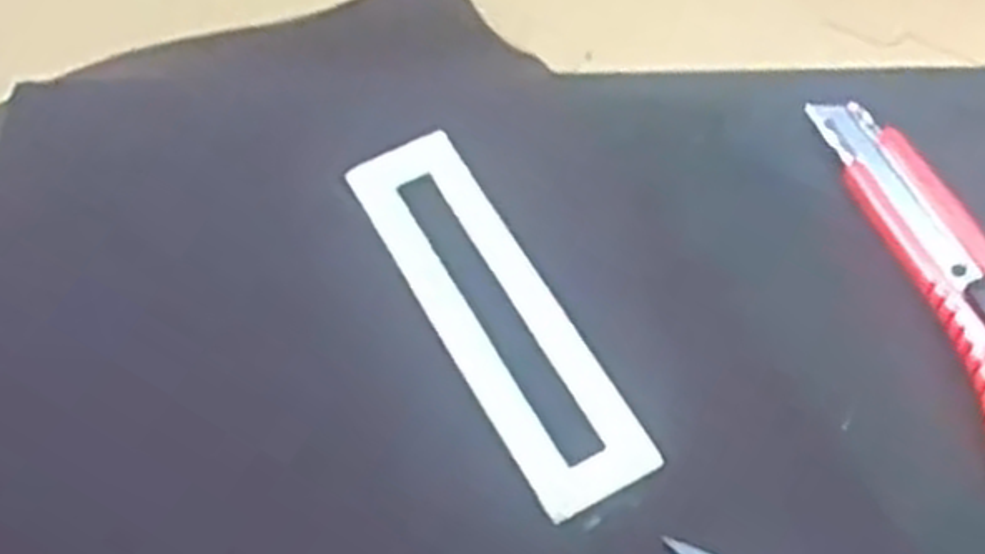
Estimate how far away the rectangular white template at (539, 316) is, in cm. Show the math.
Opposite edges: (397, 149), (612, 496)
True size ≈ 14.2 cm
Size in pixels = √((612 - 397)² + (496 - 149)²) = 408 px
Focal length ≈ 1210 px
Depth = focal length · true size / size in pixels = 1210 · 14.2 / 408 = 42.1 cm
